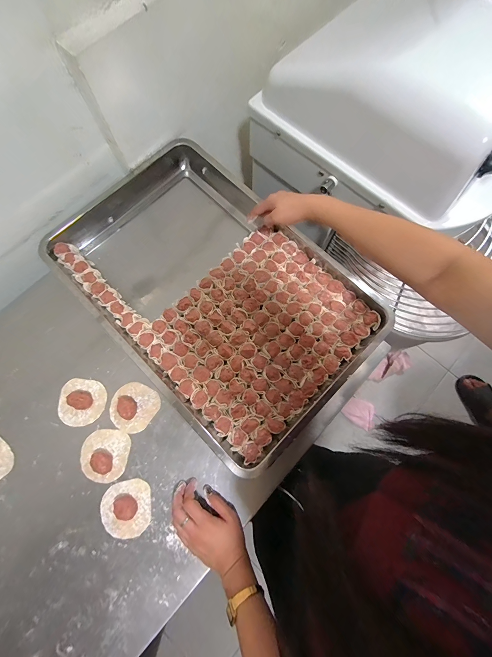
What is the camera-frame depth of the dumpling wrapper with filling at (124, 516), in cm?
45.0
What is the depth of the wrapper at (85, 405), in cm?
49.8
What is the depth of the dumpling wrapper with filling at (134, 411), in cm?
49.6
